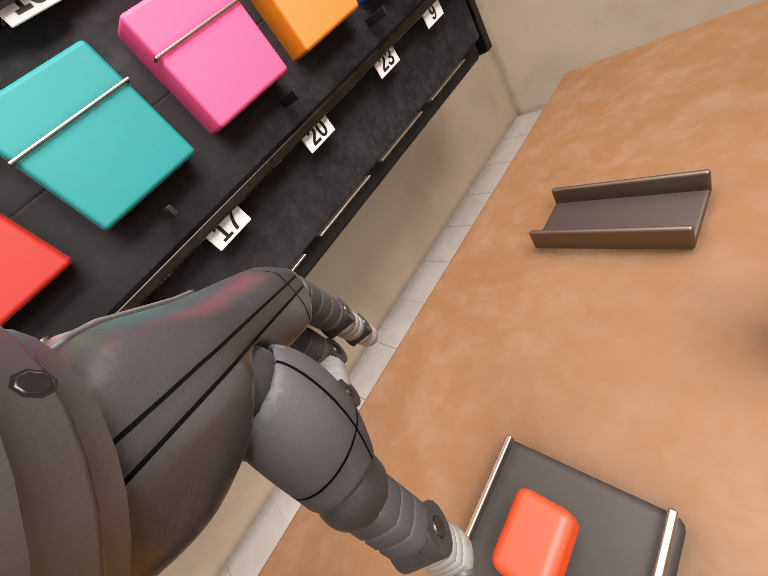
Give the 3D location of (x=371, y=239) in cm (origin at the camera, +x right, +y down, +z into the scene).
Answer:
(-6.8, -26.4, 189.0)

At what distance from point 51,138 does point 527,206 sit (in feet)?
2.401

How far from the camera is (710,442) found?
0.277 metres

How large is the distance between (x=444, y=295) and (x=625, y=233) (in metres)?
0.255

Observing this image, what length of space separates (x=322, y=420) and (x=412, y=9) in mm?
1233

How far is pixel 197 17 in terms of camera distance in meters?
0.601

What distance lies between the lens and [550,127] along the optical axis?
709mm

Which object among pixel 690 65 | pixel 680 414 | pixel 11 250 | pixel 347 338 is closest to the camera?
pixel 347 338

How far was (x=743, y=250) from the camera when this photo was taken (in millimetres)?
353

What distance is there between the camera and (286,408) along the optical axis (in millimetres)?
71

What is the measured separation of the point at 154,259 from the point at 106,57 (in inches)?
13.37

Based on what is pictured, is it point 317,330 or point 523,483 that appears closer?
point 523,483

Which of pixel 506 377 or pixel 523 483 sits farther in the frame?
pixel 506 377

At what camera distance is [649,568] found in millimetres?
240

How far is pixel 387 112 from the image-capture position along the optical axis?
967 millimetres

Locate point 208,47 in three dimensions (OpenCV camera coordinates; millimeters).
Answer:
(-311, -426, 616)

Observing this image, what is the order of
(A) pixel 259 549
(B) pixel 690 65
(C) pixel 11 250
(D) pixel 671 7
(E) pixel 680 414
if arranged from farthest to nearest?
(D) pixel 671 7 > (A) pixel 259 549 > (B) pixel 690 65 > (C) pixel 11 250 > (E) pixel 680 414

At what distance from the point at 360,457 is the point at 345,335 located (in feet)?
0.263

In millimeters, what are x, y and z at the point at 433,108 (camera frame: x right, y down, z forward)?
(164, -594, 1150)

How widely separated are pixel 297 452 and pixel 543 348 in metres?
0.396

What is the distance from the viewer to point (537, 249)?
1.688 ft

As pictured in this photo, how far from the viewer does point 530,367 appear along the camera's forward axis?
1.322 ft

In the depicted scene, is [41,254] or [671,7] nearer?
[41,254]
